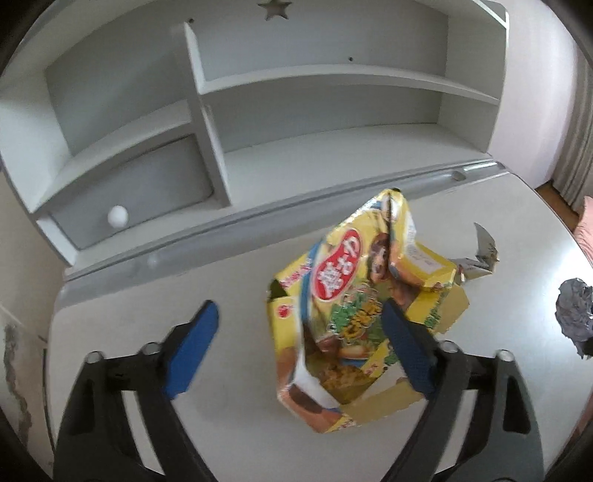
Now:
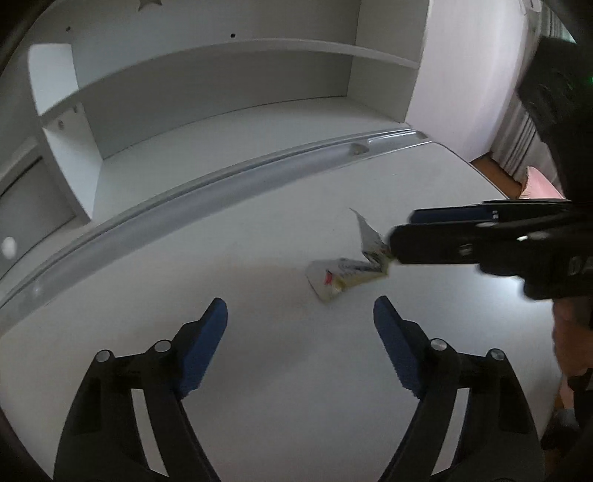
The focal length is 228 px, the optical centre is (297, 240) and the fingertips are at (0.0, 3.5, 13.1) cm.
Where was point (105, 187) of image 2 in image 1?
[239, 178]
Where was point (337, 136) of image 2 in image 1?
[439, 163]
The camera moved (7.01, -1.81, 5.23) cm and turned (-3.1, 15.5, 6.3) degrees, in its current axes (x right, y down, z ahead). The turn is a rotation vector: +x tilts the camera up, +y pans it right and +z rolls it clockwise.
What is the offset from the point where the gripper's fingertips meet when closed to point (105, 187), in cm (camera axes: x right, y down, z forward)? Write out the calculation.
Same point in image 1: (239, 178)
Lens distortion: too large to triangulate
Depth by eye ~ 19.1 cm
Right of the camera ~ -22.5 cm
Down from the camera ~ -6.3 cm
Offset = (right, down, depth) - fingertips = (-22.5, -6.3, 19.1) - (0.0, 3.5, 13.1) = (-22.5, -9.8, 6.0) cm
Between the fingers? no
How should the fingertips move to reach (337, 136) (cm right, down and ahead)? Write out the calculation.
Same point in image 1: (439, 163)
Lens distortion: too large to triangulate
Depth by eye ~ 27.6 cm
Right of the camera ~ 5.3 cm
Down from the camera ~ -13.7 cm
Offset = (right, down, depth) - fingertips = (5.3, -13.7, 27.6) - (0.0, 3.5, 13.1) = (5.3, -17.2, 14.5) cm
Between the fingers? no
